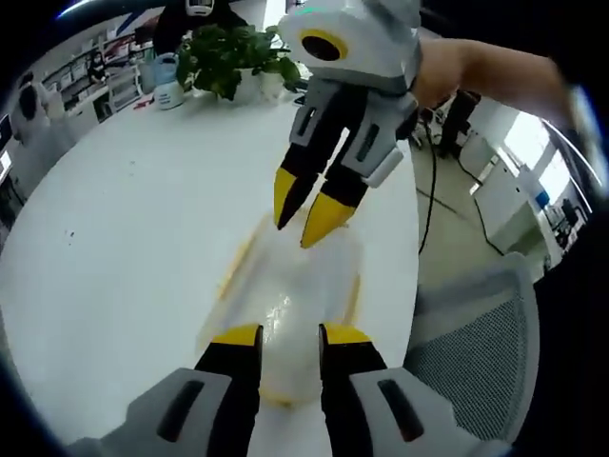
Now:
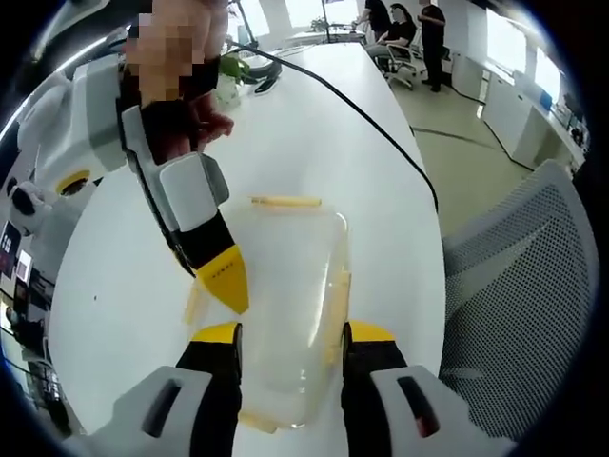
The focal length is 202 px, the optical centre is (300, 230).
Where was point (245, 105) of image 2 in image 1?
[279, 108]
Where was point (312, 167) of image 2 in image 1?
hidden
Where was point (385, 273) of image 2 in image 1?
[374, 298]
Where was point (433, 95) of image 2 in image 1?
[437, 160]
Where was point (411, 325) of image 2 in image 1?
[385, 342]
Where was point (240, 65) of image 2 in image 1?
[294, 70]
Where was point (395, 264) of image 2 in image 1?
[382, 293]
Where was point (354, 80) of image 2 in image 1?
hidden
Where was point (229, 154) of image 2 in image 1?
[259, 149]
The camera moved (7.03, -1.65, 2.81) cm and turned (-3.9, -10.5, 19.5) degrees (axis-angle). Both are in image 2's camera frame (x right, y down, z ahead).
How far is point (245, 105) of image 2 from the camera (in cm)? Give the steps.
Same point in image 1: (279, 108)
Lens distortion: too large to triangulate
Estimated depth: about 49.3 cm
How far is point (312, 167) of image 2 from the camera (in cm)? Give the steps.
Same point in image 1: hidden, so can't triangulate
Estimated depth: about 29.1 cm
